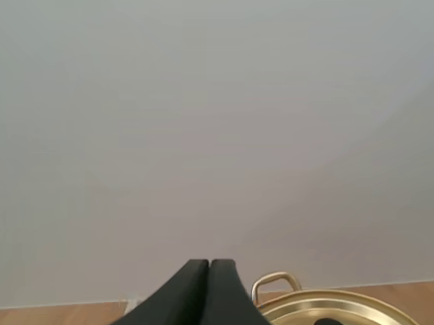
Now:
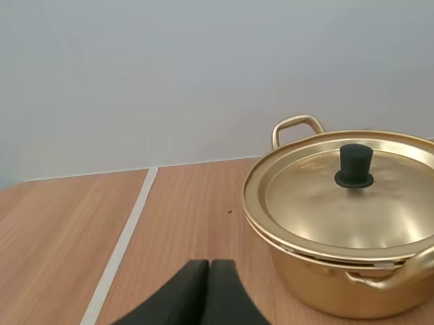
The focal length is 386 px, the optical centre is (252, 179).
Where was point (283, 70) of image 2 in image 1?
[264, 218]
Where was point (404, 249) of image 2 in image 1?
out of view
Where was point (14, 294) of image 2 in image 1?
out of view
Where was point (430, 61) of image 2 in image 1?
[397, 216]
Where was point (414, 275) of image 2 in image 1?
out of view
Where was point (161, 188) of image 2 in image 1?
out of view
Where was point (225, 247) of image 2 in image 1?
out of view
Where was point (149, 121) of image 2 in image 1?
[135, 256]
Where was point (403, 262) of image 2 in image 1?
out of view
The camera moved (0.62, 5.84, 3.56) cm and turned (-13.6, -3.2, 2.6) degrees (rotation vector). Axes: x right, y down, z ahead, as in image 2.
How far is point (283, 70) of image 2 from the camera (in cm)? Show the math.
In image 1: (264, 218)
Lens distortion: small
With the camera's turn undone = (264, 218) rotated by (13.6, 3.2, -2.6) degrees = (286, 125)
Shift in y = 125 - 70 = 55 px
Pixels from centre = 125 - 179 = -54 px
Depth = (focal length · move down - pixels from centre · move ahead) / shift = (386 · 5.84 - (-54) · 3.56) / 55 = (2254.24 - (-192.24)) / 55 = 2446.48 / 55 = 44.5 cm
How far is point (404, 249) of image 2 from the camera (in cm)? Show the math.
In image 1: out of view, so can't triangulate
Estimated depth ≈ 21.5 cm
